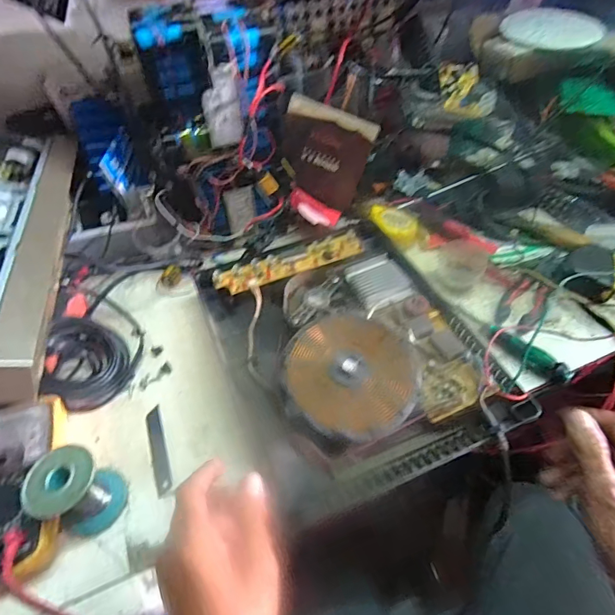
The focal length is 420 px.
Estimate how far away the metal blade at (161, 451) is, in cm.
44.7
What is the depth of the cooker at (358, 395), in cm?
48.0
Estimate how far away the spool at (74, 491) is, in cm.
38.6
